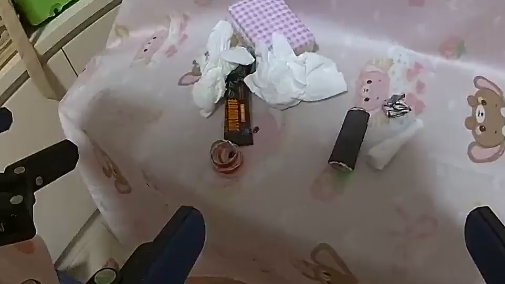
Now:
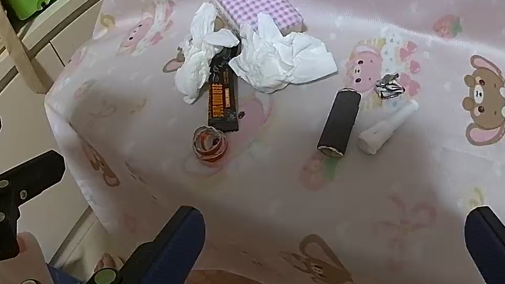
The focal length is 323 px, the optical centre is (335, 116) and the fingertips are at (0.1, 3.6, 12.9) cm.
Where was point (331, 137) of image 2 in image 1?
[341, 152]
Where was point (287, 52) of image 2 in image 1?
[300, 71]
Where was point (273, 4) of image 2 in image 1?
[287, 24]
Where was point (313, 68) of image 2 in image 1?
[325, 87]
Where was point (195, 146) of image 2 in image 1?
[212, 158]
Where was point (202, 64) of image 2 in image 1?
[218, 79]
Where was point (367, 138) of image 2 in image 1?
[375, 154]
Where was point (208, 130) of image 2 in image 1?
[225, 144]
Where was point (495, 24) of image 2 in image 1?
[497, 46]
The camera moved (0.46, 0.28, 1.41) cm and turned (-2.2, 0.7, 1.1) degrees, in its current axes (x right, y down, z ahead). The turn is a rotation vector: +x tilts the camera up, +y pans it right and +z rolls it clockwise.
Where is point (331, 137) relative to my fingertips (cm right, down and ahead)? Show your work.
Match in image 1: (341, 152)
Lens distortion: small
With the camera's turn undone = (341, 152) rotated by (2.2, -0.7, -1.1) degrees = (338, 139)
Shift in x = 338 - 331 = 7 px, too small to triangulate
Estimated depth ≈ 20.3 cm
Right of the camera = (x - centre x) * depth / focal length = (331 - 335) * 20.3 / 323 = -0.3 cm
Down from the camera = (y - centre y) * depth / focal length = (137 - 116) * 20.3 / 323 = 1.3 cm
From the fingertips = (right, down, depth) - fingertips = (-0.3, 1.3, 20.3) - (0.1, 3.6, 12.9) = (-0.4, -2.3, 7.4) cm
Between the fingers? no
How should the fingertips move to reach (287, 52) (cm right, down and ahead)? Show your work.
Match in image 1: (300, 71)
Lens distortion: small
With the camera's turn undone = (300, 71) rotated by (2.2, -0.7, -1.1) degrees = (295, 59)
Shift in x = 295 - 287 = 8 px, too small to triangulate
Estimated depth ≈ 23.4 cm
Right of the camera = (x - centre x) * depth / focal length = (287 - 335) * 23.4 / 323 = -3.5 cm
Down from the camera = (y - centre y) * depth / focal length = (52 - 116) * 23.4 / 323 = -4.6 cm
From the fingertips = (right, down, depth) - fingertips = (-3.5, -4.6, 23.4) - (0.1, 3.6, 12.9) = (-3.6, -8.2, 10.5) cm
Between the fingers? no
